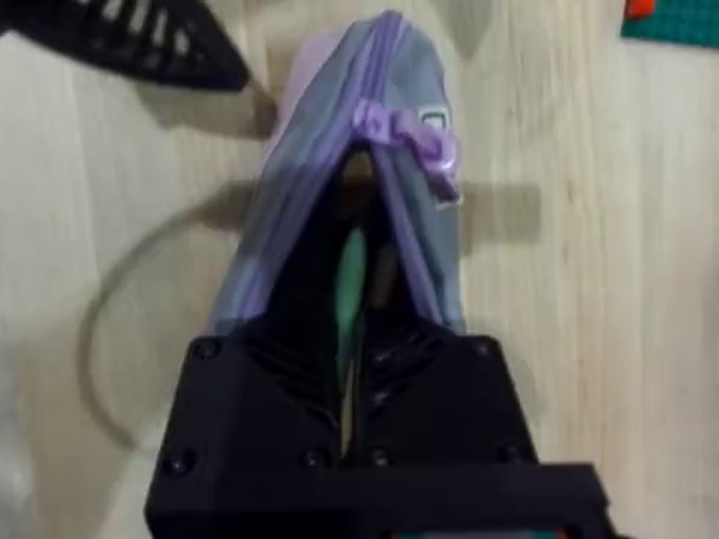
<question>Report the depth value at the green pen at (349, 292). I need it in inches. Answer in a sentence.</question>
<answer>The distance from the camera to the green pen at (349, 292) is 7.3 inches.</answer>
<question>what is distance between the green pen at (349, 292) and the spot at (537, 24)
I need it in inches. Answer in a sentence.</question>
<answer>The distance separating the green pen at (349, 292) and the spot at (537, 24) is roughly 7.0 inches.</answer>
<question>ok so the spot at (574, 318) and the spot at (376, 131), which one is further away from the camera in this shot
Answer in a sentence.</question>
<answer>From the camera's viewpoint, the farther of the spot at (574, 318) and the spot at (376, 131) is the spot at (574, 318).</answer>
